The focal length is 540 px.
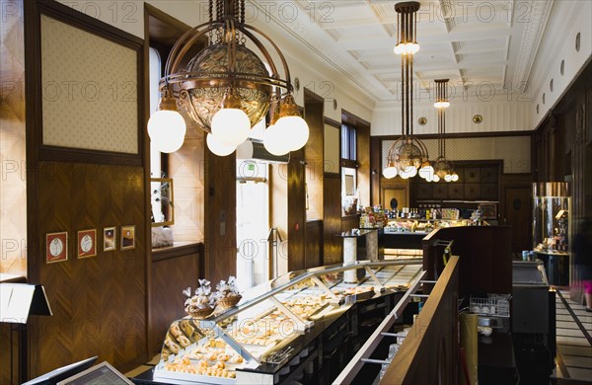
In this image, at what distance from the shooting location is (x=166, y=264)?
20.2ft

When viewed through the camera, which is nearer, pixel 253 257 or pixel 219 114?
pixel 219 114

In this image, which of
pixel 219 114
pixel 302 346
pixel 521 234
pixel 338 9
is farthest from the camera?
pixel 521 234

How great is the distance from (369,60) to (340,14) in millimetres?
3135

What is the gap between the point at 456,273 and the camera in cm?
361

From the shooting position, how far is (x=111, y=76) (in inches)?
206

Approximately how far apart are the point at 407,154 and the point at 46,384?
6.48 metres

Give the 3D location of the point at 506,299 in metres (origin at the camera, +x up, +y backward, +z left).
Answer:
(-1.04, -5.23, -2.04)

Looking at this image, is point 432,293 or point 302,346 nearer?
point 432,293

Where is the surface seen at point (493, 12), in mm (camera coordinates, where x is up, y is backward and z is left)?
(2807, -8398, -3083)

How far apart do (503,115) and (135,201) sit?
42.8 ft

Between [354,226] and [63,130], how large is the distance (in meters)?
10.7

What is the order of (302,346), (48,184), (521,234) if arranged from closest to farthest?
(302,346), (48,184), (521,234)

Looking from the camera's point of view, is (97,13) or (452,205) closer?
(97,13)

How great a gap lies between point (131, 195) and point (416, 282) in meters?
3.10

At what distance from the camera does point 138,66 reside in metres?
5.61

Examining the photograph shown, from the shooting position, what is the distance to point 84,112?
4867 millimetres

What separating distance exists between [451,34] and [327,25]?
7.53 ft

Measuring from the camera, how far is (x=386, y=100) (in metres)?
16.4

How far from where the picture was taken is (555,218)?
9422 mm

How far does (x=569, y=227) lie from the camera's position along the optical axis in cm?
923

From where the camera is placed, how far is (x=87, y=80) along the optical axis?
491 centimetres

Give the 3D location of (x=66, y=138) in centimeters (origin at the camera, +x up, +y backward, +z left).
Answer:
(46, -464, 197)
